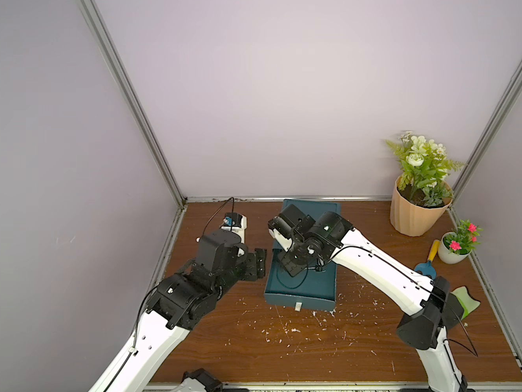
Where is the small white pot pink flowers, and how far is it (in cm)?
(453, 249), 93.2 cm
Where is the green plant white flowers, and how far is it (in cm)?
(426, 164), 91.4 cm
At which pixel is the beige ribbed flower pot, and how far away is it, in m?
(409, 219), 1.020 m
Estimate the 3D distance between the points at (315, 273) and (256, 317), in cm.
25.0
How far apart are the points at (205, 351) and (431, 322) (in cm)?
67.0
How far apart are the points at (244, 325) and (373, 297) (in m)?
0.430
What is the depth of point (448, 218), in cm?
118.8
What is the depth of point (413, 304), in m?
0.486
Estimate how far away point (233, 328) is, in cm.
88.5
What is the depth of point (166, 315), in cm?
43.2
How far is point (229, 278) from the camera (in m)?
0.533
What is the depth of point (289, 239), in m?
0.603
